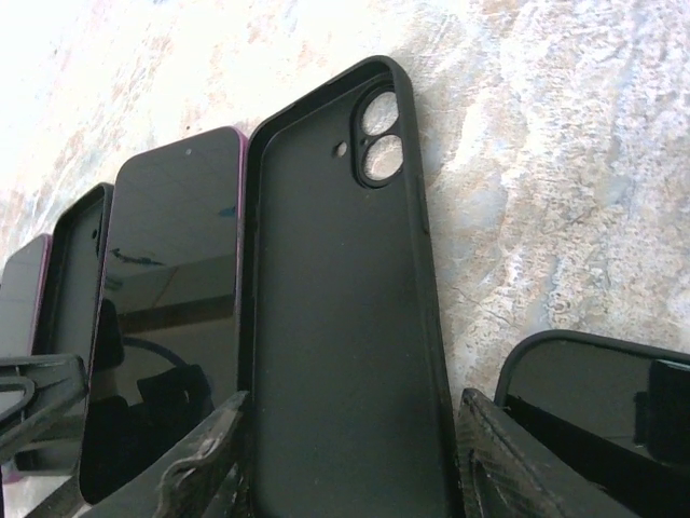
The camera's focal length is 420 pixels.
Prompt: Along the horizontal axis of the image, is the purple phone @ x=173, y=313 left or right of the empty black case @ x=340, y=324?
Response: left

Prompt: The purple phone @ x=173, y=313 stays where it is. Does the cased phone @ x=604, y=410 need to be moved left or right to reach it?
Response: left

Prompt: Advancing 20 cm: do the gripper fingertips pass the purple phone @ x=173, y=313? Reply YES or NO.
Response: YES

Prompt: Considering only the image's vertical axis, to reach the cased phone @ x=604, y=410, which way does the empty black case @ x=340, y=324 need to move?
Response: down

